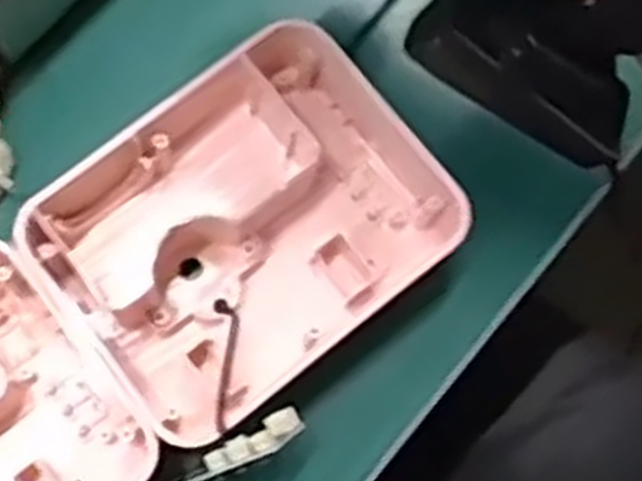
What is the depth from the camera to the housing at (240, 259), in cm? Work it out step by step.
Edges: (92, 344), (399, 115)
Real span across the view ≈ 13.4 cm
Apparent span = √((399 − 92)² + (344 − 115)²) = 383 px
Focal length ≈ 1110 px
Distance = focal length × real span / apparent span = 1110 × 13.4 / 383 = 38.8 cm
